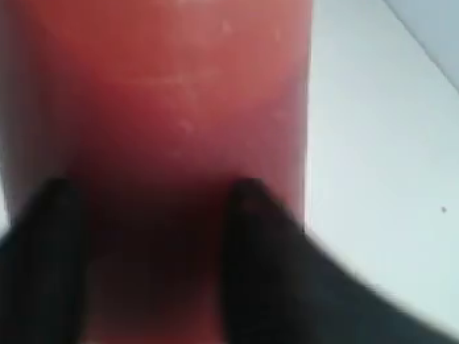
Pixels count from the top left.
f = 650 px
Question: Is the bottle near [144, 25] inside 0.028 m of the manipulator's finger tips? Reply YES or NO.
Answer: NO

